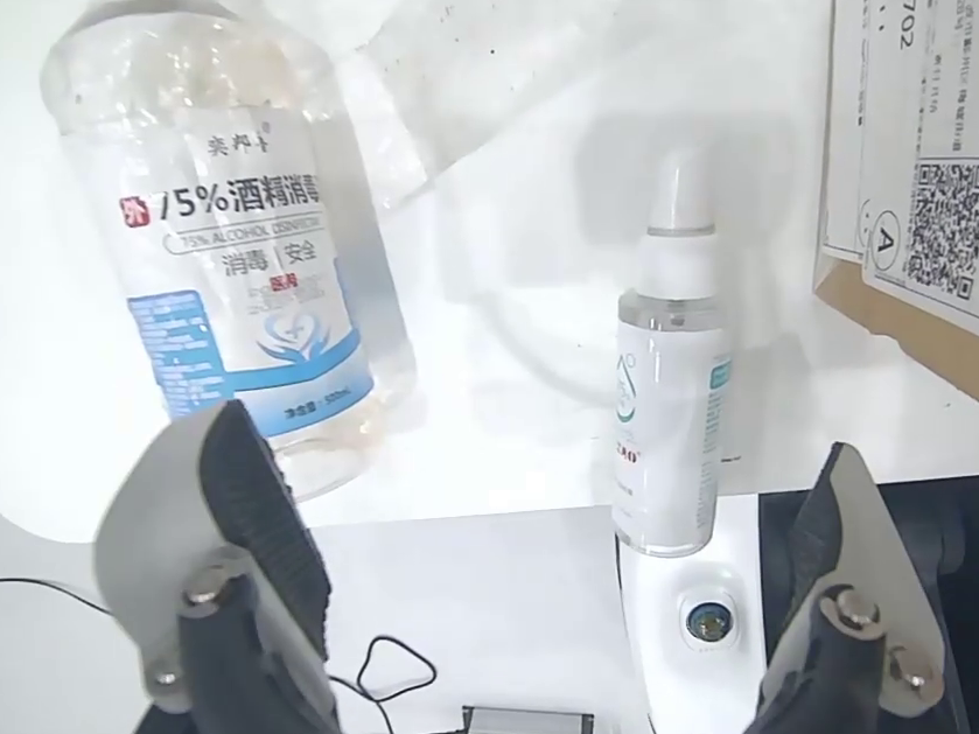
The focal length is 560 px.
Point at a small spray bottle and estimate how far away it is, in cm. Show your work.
Position in the image: (675, 344)
Edges: (668, 556), (679, 152)
Size in the image = √((679 − 668)² + (556 − 152)²) = 404 px
Real size ≈ 13.7 cm
Depth = focal length × real size / size in the image = 560 × 13.7 / 404 = 19.0 cm
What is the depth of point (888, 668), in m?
0.076
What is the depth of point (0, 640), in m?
1.231
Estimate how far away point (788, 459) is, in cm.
22.9
